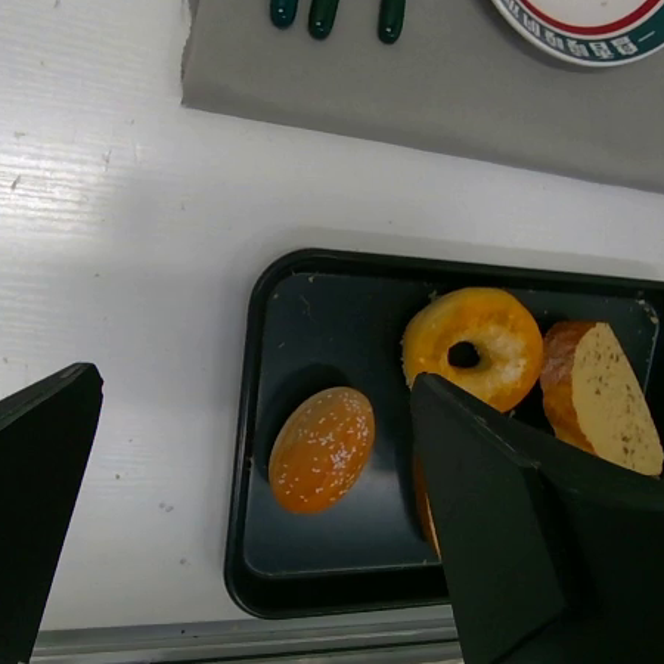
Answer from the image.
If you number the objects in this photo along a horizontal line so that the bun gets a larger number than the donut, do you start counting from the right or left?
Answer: Right
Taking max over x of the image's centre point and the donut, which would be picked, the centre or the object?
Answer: The object
